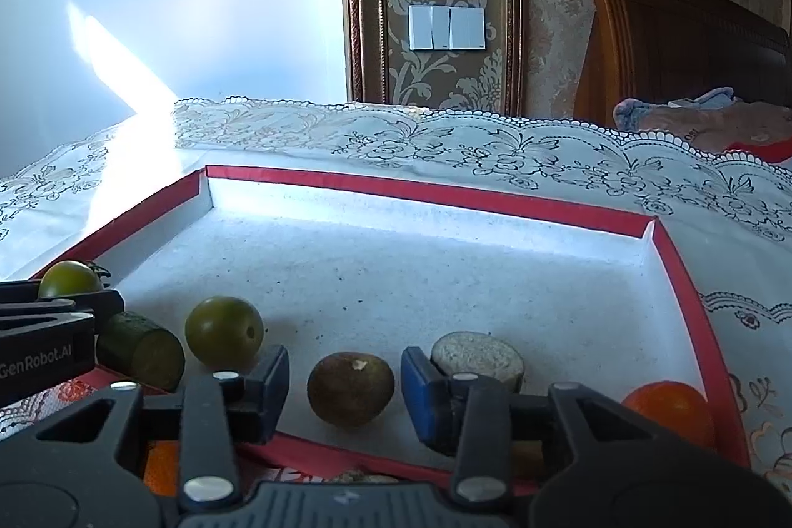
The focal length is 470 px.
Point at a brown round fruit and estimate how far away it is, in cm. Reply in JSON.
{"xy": [351, 388], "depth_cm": 13.8}
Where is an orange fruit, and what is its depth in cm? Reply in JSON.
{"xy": [672, 409], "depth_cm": 12.2}
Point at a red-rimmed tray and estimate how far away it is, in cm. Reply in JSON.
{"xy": [422, 196], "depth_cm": 28.7}
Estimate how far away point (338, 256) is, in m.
0.280
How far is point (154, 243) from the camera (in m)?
0.292
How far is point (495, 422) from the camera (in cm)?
7.4
